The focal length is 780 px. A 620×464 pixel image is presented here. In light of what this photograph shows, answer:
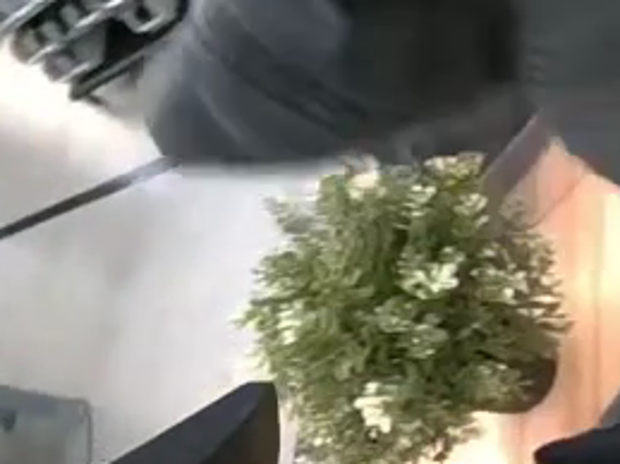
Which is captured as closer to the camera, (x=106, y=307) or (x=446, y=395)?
(x=446, y=395)

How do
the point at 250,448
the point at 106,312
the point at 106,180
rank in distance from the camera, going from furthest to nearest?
the point at 106,180 > the point at 106,312 > the point at 250,448

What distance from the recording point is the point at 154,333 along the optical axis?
269.6 cm

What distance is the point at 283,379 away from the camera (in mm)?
412

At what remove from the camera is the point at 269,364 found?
1.364 feet

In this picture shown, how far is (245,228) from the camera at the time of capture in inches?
100.90

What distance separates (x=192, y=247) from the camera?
108.33 inches

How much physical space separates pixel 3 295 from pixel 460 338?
3686 mm

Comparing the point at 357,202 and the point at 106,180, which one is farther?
the point at 106,180

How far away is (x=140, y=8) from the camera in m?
3.290

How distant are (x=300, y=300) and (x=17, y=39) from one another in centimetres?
356.6

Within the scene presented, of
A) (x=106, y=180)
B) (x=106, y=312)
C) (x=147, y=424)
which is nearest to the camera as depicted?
(x=147, y=424)

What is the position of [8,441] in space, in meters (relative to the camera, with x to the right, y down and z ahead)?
(-1.087, 0.769, 2.942)

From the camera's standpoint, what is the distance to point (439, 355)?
400 millimetres

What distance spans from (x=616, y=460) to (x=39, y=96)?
435.6cm

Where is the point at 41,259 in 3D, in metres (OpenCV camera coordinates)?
(-1.168, 0.130, 3.615)

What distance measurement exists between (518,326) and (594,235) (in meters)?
0.161

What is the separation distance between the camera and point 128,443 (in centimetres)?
254.5

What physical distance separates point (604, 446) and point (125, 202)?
9.791ft

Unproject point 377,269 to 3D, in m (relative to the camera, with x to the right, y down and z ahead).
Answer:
(0.036, 0.020, 0.405)

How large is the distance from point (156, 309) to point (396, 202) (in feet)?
7.937

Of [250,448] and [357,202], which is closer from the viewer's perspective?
[250,448]

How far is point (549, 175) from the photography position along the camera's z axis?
1.898ft
